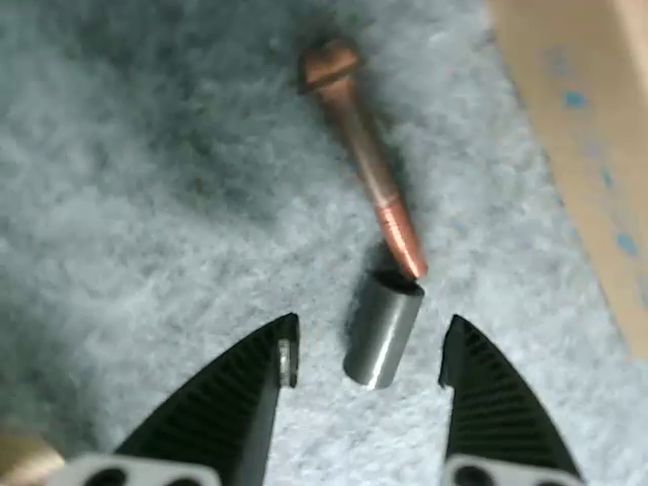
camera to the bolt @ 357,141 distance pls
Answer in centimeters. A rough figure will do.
It's roughly 13 cm from the lens.
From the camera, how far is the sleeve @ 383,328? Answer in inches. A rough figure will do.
Close to 6 in.
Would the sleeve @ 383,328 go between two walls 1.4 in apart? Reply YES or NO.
YES
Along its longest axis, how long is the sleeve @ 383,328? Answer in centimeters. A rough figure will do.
Looks like 4 cm.
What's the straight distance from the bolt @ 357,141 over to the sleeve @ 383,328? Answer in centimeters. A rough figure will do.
I'd say 6 cm.
